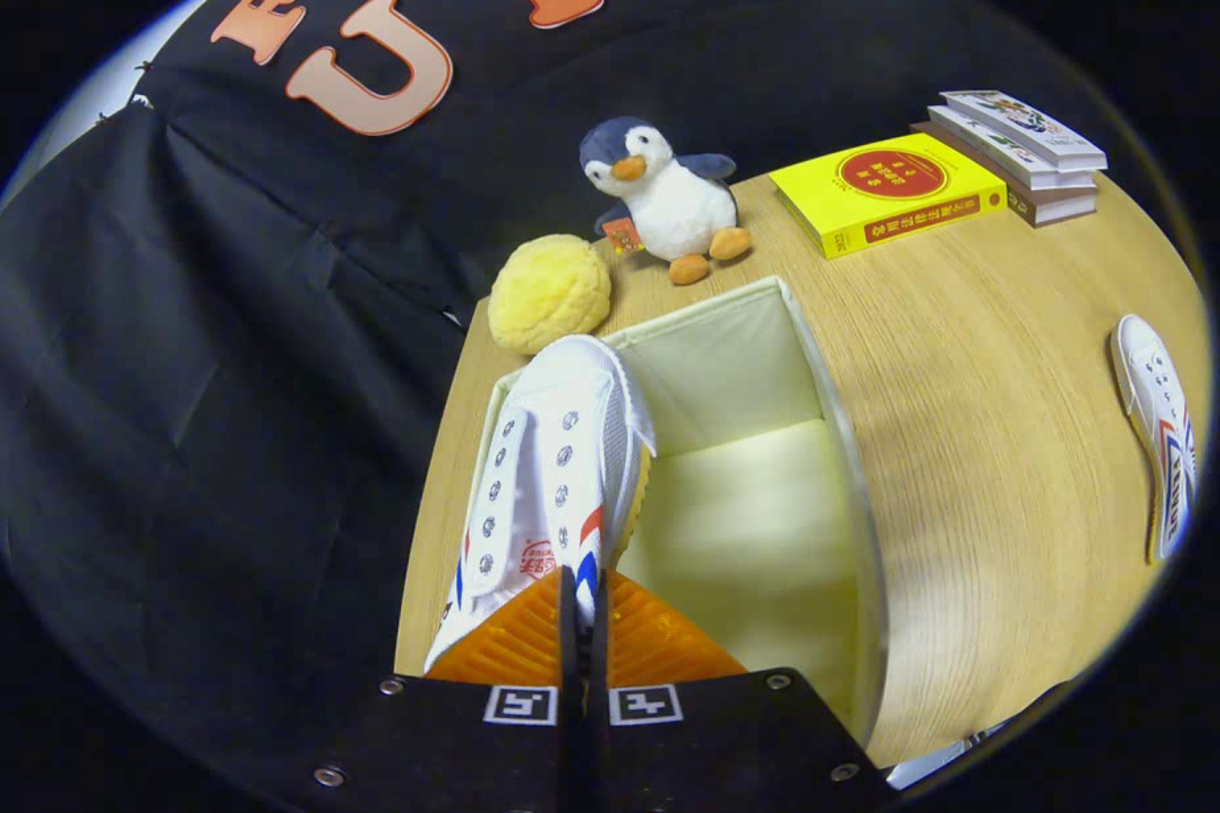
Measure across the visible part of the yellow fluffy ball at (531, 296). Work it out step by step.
Physical span ~ 14.9 cm
Edges: (487, 307), (611, 279)
Apparent span = sqrt((611 - 487)**2 + (307 - 279)**2) = 127 px
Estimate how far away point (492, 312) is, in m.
0.501
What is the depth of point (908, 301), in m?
0.300
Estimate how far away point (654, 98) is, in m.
0.496
